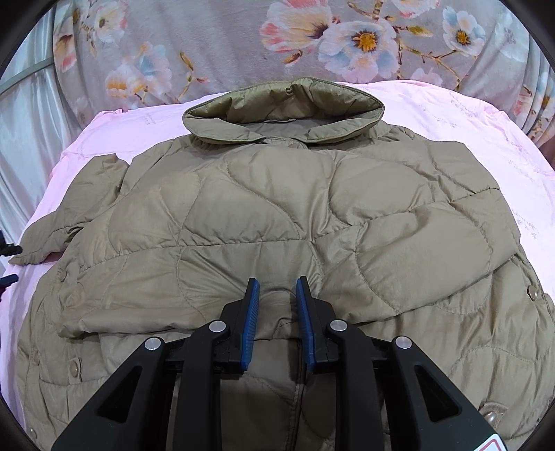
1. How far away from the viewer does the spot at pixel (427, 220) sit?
4.7 inches.
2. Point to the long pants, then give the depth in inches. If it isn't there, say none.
none
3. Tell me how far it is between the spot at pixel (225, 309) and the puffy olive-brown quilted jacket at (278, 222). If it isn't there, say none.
2.7 inches.
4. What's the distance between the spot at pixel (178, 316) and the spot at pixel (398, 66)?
26.8 inches.
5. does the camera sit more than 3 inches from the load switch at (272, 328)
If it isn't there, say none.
none
